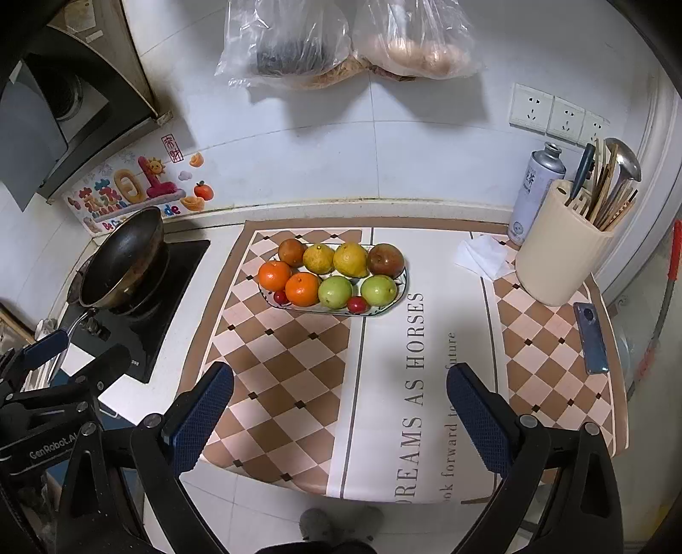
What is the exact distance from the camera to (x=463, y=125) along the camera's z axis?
379mm

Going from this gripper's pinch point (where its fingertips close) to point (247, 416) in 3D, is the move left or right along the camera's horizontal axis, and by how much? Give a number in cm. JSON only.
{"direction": "left", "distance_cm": 15.0}

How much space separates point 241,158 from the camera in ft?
1.66

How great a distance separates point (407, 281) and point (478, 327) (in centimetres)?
15.7

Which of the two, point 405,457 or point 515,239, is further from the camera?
point 515,239

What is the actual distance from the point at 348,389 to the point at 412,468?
0.520 feet

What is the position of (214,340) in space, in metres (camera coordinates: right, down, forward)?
(-0.241, 0.099, 0.463)

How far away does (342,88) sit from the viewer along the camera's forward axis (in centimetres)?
36.3

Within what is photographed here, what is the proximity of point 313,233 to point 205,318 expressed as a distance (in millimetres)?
303

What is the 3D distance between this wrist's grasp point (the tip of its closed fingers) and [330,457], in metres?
0.28

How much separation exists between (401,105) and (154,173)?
634mm

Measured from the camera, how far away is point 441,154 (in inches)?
17.49

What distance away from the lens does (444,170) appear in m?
0.47

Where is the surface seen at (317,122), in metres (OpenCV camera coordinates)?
(-0.041, -0.317, 0.428)

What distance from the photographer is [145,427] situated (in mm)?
62

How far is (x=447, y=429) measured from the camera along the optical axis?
0.32 m

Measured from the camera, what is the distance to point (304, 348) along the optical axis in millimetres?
433

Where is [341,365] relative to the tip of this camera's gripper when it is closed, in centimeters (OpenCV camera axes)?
(0.2, 8.3, 27.8)

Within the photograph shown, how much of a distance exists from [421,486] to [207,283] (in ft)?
1.90

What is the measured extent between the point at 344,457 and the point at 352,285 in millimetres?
297

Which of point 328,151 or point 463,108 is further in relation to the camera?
point 328,151

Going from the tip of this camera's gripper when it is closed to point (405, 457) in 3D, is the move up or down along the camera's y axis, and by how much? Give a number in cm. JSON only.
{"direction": "down", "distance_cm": 20.1}

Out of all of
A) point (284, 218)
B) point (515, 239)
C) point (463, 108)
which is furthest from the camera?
point (284, 218)

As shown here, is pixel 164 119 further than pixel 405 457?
Yes

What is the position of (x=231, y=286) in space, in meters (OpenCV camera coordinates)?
(-0.233, -0.007, 0.538)

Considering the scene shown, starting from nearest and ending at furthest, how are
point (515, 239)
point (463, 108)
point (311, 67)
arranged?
point (311, 67), point (463, 108), point (515, 239)

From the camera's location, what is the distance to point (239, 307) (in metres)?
0.50
